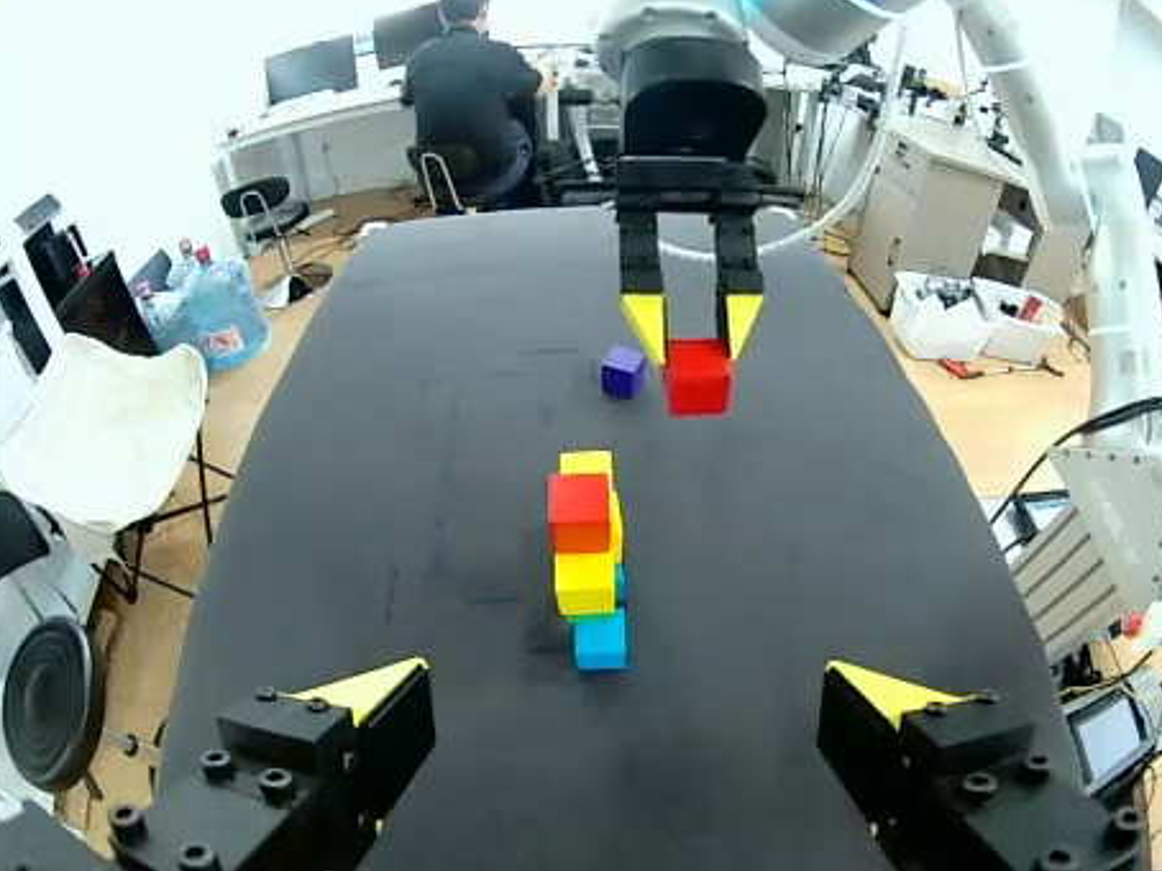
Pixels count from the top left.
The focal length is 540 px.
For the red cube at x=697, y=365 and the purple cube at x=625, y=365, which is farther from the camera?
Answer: The purple cube, it's more distant.
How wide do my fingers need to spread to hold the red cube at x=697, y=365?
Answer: Close to 32 mm.
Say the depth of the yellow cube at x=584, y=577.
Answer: That's 273 mm.
